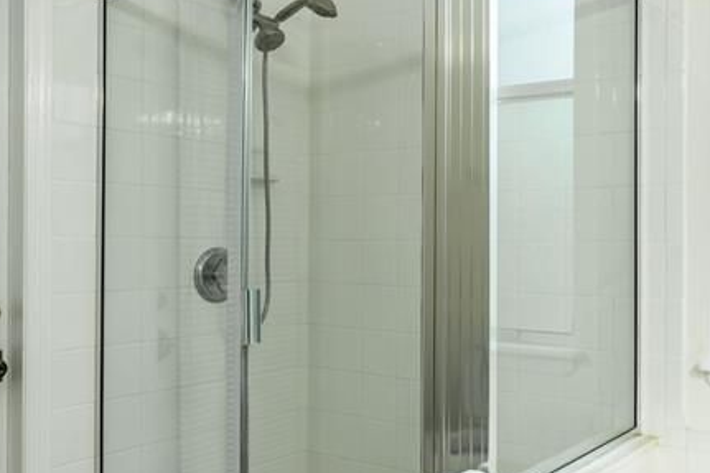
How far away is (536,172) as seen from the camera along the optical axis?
1693 millimetres

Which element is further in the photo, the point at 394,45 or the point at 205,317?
the point at 205,317

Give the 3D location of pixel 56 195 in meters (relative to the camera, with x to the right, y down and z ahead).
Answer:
(-0.73, -0.10, 2.16)

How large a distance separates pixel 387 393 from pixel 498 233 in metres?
0.40

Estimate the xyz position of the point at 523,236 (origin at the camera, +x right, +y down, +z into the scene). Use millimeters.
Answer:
(347, 0, 1662)

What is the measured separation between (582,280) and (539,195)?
0.30 metres

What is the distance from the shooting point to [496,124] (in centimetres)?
156

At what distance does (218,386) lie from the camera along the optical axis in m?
2.01

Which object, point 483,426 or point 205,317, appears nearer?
point 483,426

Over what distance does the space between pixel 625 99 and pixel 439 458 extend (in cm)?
107

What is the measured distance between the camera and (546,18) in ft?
5.65

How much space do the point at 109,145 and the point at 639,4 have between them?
1.45m

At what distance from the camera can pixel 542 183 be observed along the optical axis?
172 centimetres

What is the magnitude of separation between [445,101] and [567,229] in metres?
0.47

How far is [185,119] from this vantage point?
82.9 inches

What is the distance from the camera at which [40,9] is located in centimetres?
212

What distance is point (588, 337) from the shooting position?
1927 mm

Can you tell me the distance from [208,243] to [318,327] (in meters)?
0.38

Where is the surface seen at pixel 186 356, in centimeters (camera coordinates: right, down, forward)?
(-40, 29, 209)

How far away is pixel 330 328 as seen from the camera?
5.95 ft

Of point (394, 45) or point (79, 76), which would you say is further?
point (79, 76)
